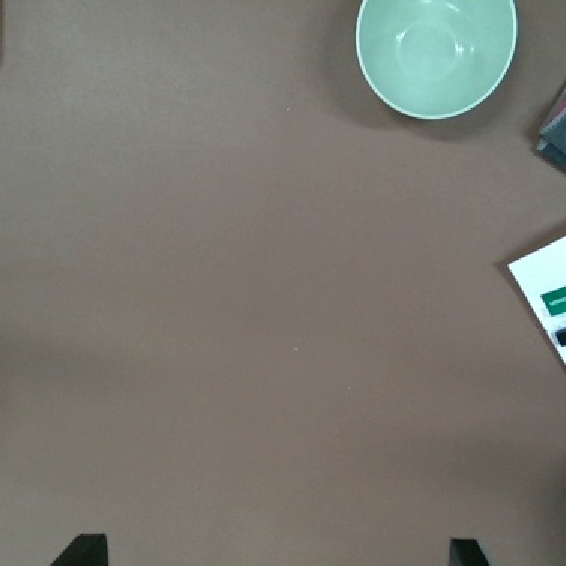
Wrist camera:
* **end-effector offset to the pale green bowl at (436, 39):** 11 cm right, 27 cm up and 34 cm forward
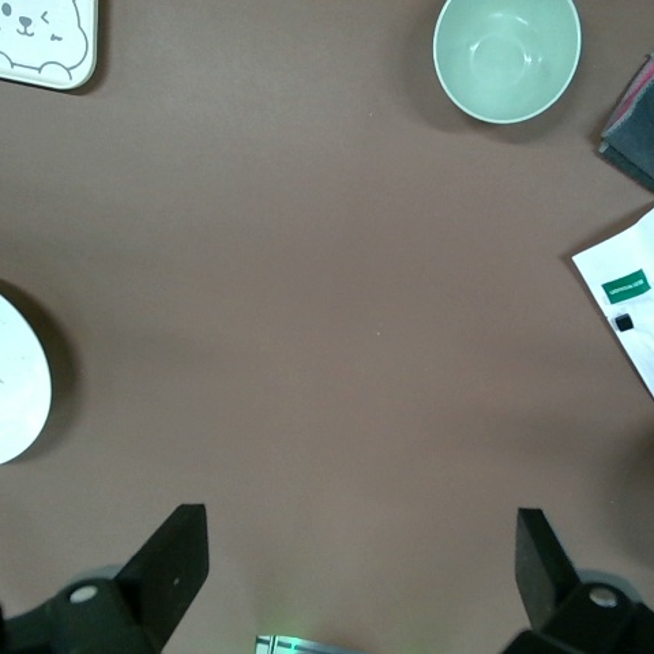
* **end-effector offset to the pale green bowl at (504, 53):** 11 cm right, 27 cm up and 34 cm forward
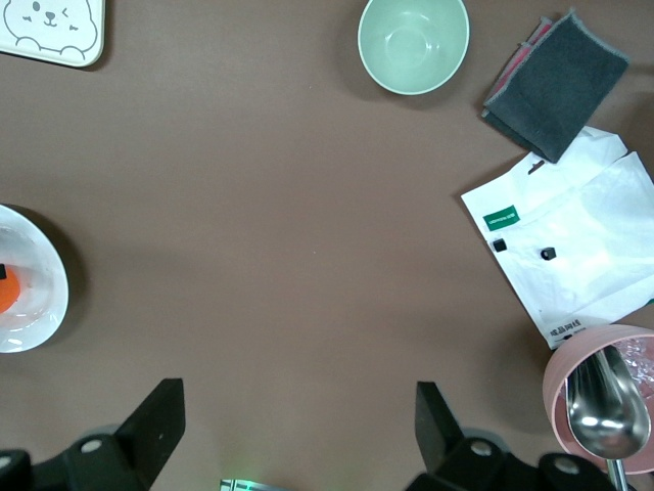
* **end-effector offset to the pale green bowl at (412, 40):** 11 cm right, 27 cm up and 33 cm forward
